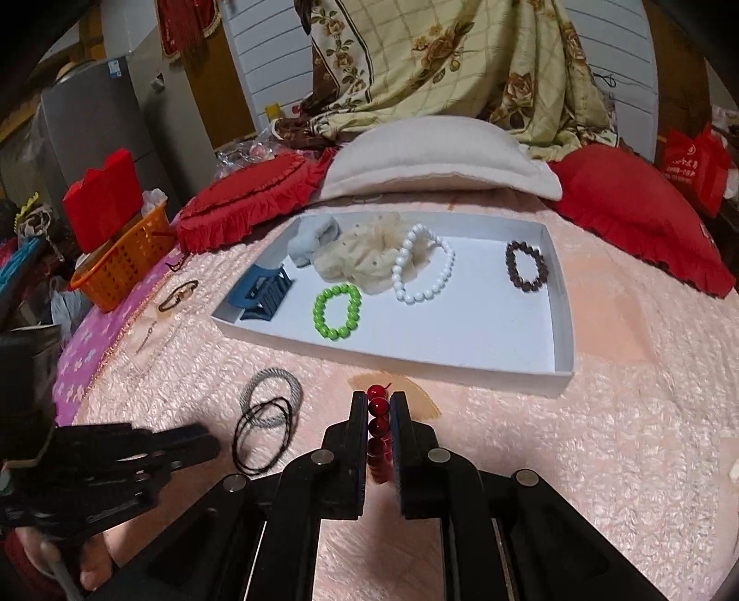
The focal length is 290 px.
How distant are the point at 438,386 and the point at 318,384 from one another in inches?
3.78

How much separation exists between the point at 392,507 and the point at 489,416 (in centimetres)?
9.1

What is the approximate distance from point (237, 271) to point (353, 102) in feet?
2.66

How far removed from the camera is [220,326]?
0.907 feet

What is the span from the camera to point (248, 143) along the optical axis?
83.8 cm

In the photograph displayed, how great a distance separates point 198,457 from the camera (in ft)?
0.48

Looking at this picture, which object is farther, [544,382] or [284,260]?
[284,260]

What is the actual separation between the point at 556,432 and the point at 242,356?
286mm

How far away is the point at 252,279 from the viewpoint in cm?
30.7

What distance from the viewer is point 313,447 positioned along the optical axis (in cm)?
19.2

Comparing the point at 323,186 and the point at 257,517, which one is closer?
the point at 257,517

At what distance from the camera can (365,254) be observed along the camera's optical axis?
0.28 meters

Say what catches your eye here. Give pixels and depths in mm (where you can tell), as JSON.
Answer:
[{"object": "red bead bracelet", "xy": [379, 410]}, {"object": "cream pillow", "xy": [439, 157], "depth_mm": 350}, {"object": "orange basket", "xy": [123, 259]}]

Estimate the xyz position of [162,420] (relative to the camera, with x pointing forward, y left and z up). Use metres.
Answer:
(0.229, 0.222, -0.098)

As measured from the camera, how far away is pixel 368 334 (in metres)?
0.25

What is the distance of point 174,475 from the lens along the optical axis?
0.19 metres

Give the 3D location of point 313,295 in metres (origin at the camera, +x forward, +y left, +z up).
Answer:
(0.304, 0.063, 0.036)

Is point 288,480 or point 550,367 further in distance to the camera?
point 550,367
